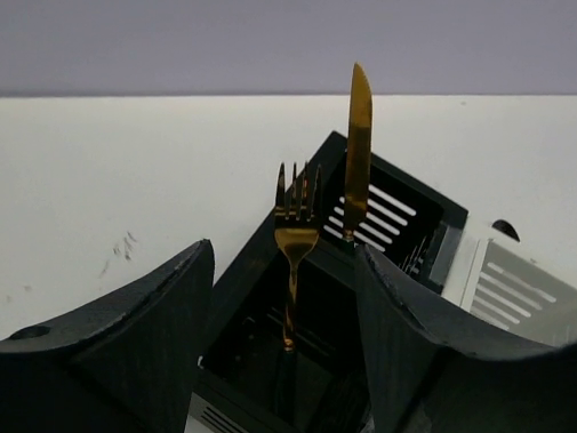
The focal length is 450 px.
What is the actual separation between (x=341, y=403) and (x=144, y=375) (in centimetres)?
18.7

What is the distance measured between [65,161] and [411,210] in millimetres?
294

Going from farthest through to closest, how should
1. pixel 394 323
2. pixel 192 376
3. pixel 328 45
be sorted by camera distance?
pixel 328 45
pixel 192 376
pixel 394 323

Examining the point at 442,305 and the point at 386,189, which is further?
the point at 386,189

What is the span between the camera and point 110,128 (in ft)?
1.38

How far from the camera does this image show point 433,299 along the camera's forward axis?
9.5 cm

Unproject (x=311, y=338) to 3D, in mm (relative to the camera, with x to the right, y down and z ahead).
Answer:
(16, 82, 304)

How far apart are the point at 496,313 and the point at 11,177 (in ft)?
1.30

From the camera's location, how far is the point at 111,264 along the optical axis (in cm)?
35.0

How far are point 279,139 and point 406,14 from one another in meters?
0.19

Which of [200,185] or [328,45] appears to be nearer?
[200,185]

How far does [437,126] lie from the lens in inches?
21.63

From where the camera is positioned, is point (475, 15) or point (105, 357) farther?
point (475, 15)

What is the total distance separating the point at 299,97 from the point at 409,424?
1.537ft

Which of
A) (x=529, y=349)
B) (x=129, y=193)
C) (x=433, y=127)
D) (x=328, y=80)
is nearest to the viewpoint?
(x=529, y=349)

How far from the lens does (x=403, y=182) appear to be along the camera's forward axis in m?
0.29

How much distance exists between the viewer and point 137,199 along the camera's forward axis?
387 mm

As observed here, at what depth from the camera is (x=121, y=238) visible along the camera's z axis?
36.4cm

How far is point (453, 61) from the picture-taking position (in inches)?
21.37

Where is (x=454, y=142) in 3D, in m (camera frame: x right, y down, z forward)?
(0.204, -0.091, 0.540)

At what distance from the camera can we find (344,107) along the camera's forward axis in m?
0.52

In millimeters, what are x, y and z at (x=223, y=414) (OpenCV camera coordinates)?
(-28, 85, 197)

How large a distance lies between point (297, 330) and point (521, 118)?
489 millimetres
